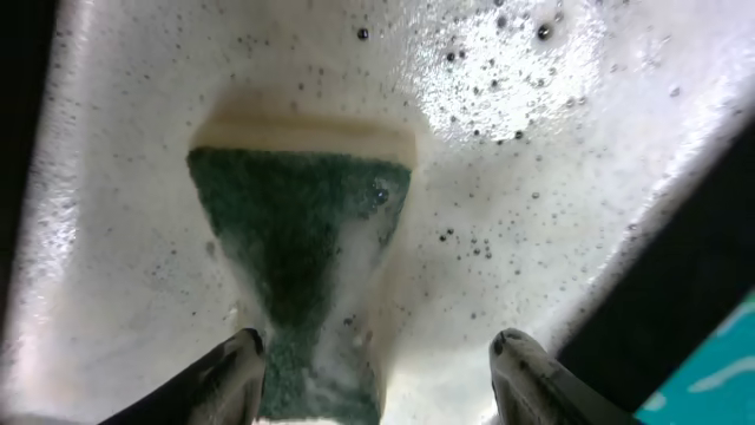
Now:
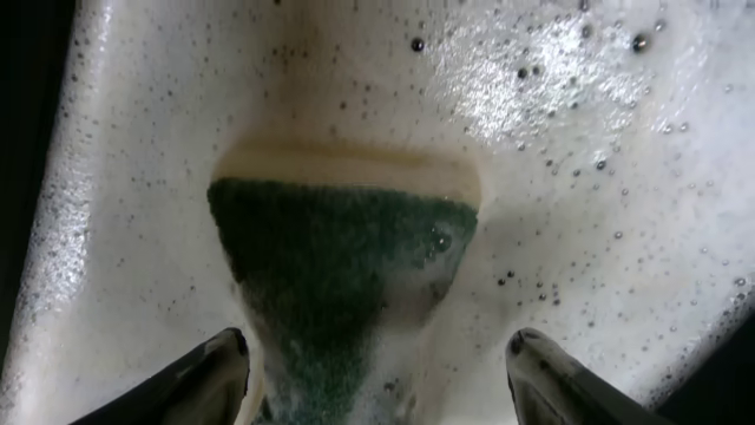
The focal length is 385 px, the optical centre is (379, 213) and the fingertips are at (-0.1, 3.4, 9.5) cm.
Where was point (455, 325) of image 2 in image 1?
[405, 273]
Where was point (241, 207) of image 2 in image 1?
[215, 170]
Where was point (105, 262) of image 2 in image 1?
[94, 232]
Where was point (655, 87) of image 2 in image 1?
[557, 68]
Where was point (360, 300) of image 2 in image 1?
[318, 246]
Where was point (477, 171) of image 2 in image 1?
[414, 139]
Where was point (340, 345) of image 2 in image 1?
[303, 285]
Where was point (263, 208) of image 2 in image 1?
[233, 170]
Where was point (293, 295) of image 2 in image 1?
[262, 244]
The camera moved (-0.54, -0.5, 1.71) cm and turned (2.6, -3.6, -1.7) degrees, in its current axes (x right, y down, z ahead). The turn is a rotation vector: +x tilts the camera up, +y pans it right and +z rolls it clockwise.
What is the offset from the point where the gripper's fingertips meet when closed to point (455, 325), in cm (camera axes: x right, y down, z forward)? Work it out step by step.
Match in image 1: (405, 273)
Lens distortion: small
With the camera's turn undone = (405, 273) rotated by (-2.6, 3.6, 1.7) degrees = (428, 293)
Parallax in y = 293 - 325 = -32 px
Pixels from centre = 293 - 213 = 80 px
Depth = (focal length * move down - pixels from centre * move ahead) / parallax = (385 * (-0.5) - 80 * 1.71) / (-32) = (-192.5 - 136.8) / (-32) = -329.3 / (-32) = 10.3 cm
Right of the camera = (x - centre x) * depth / focal length = (455 - 379) * 10.3 / 385 = 2.0 cm
Down from the camera = (y - centre y) * depth / focal length = (325 - 213) * 10.3 / 385 = 3.0 cm
Offset = (right, down, depth) - fingertips = (2.0, 3.0, 10.3) - (-0.1, 3.4, 9.5) = (2.1, -0.4, 0.8) cm
Would the fingertips close on that exact spot? maybe
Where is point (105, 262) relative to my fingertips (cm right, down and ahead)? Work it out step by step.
Match in image 1: (94, 232)
Lens distortion: small
With the camera's turn undone = (94, 232) rotated by (-2.6, 3.6, 1.7) degrees = (128, 241)
Parallax in x = 128 - 105 = 23 px
Pixels from centre = 128 - 379 = -251 px
Depth = (focal length * move right - pixels from centre * move ahead) / parallax = (385 * (-0.54) - (-251) * 1.71) / 23 = (-207.9 - (-429.21)) / 23 = 221.31 / 23 = 9.6 cm
Right of the camera = (x - centre x) * depth / focal length = (105 - 379) * 9.6 / 385 = -6.8 cm
Down from the camera = (y - centre y) * depth / focal length = (262 - 213) * 9.6 / 385 = 1.2 cm
Offset = (right, down, depth) - fingertips = (-6.8, 1.2, 9.6) - (-0.1, 3.4, 9.5) = (-6.7, -2.2, 0.1) cm
Would the fingertips close on that exact spot? no
